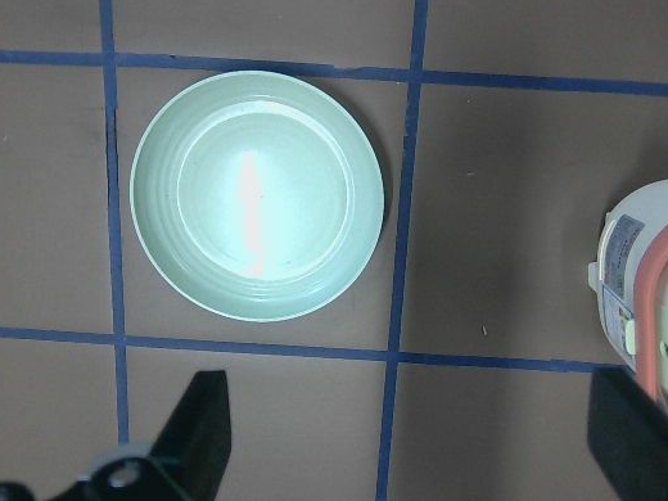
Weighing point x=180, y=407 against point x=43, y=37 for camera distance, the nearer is point x=180, y=407.
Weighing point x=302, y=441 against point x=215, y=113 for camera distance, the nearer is point x=215, y=113.
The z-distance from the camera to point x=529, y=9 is 17.5 inches.
